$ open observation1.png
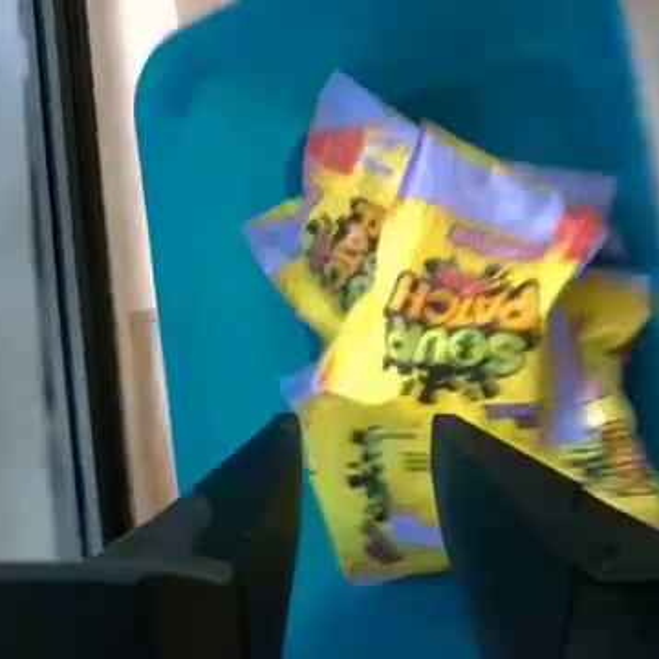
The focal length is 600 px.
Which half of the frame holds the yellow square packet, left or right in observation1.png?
Right.
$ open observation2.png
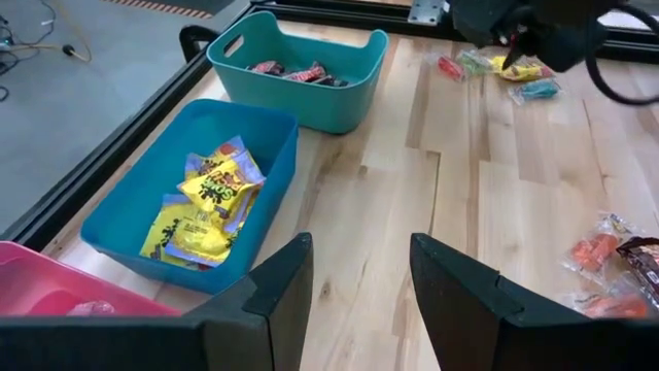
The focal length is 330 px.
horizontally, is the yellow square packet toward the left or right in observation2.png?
Left.
